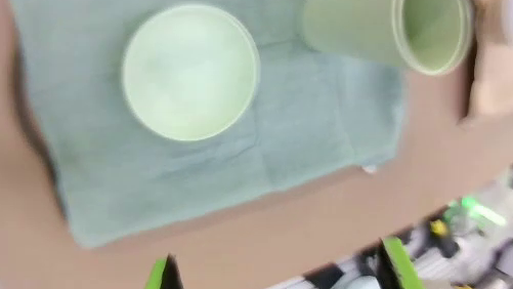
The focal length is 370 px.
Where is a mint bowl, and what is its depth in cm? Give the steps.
Pixel: (190, 72)
Endpoints: (121, 72), (259, 72)
Apparent size = 259 - 121 = 138 px
Physical size ≈ 12.8 cm
Distance = focal length * physical size / apparent size = 370 * 12.8 / 138 = 34.3 cm
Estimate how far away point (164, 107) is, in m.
0.33
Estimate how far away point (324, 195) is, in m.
0.48
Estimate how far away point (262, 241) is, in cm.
45.5
